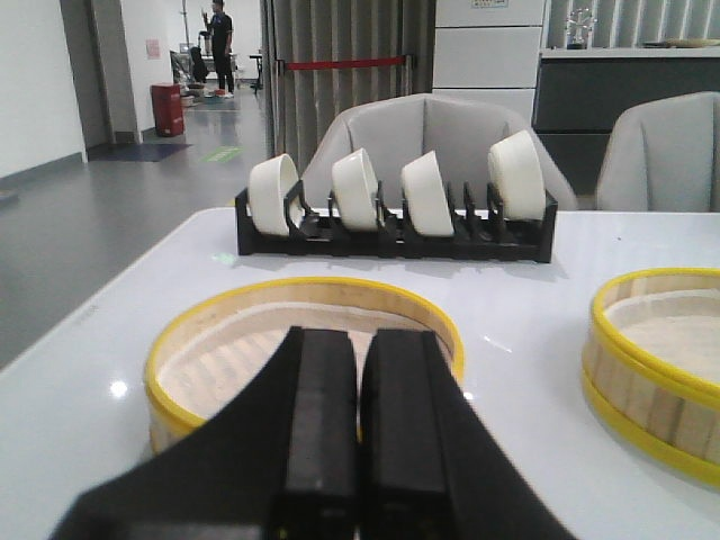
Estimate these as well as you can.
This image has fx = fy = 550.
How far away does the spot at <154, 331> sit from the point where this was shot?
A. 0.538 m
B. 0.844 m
A
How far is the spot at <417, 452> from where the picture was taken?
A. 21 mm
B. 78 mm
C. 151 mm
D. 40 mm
B
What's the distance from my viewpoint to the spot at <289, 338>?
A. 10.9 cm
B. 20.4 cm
A
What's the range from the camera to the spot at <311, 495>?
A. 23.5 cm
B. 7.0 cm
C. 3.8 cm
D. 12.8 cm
B
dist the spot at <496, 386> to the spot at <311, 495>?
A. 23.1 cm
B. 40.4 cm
B
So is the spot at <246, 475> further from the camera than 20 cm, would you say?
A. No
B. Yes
A
